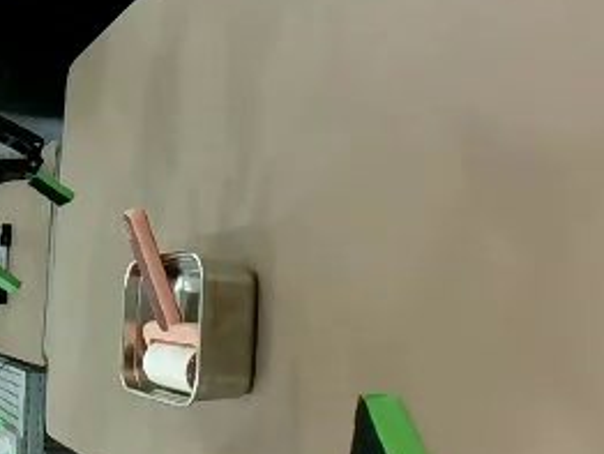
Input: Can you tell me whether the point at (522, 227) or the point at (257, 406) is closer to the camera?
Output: The point at (522, 227)
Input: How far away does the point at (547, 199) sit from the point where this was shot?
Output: 432 mm
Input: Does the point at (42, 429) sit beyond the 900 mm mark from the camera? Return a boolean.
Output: True
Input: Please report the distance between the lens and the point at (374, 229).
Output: 562 mm
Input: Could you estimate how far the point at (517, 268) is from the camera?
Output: 445 mm
